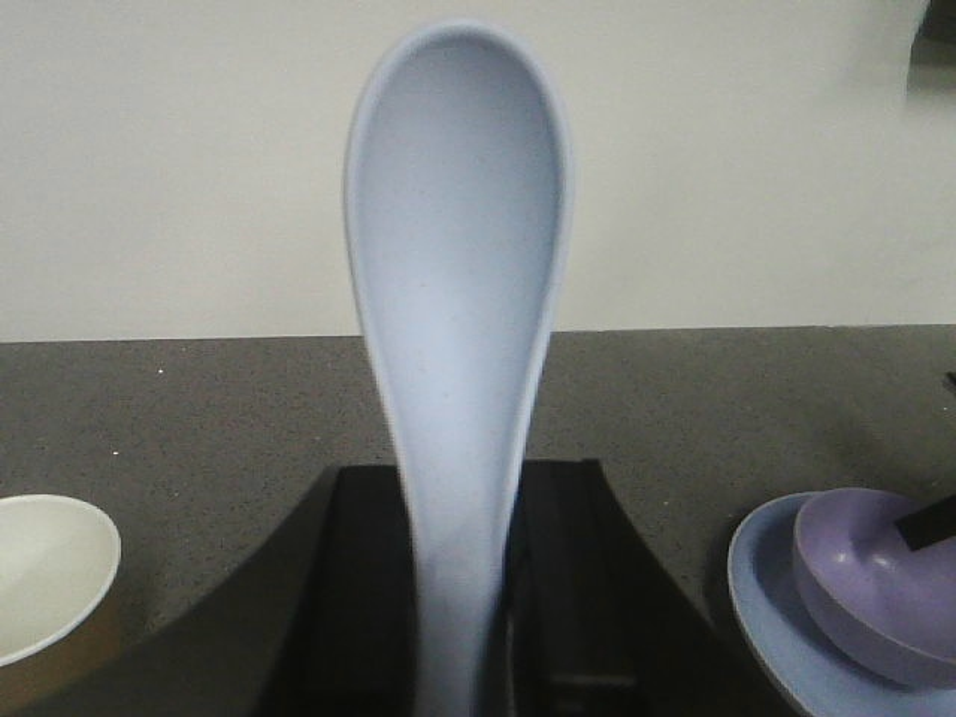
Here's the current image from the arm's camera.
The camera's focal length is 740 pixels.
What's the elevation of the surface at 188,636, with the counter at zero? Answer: 32.1 centimeters
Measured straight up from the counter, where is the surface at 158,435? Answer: 0.0 centimeters
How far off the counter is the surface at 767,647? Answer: 2.2 centimeters
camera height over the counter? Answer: 38.4 centimeters
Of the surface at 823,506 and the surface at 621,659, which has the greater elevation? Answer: the surface at 621,659
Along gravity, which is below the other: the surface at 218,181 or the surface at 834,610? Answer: the surface at 834,610
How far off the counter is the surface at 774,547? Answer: 2.1 centimeters
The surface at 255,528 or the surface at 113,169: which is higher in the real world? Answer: the surface at 113,169
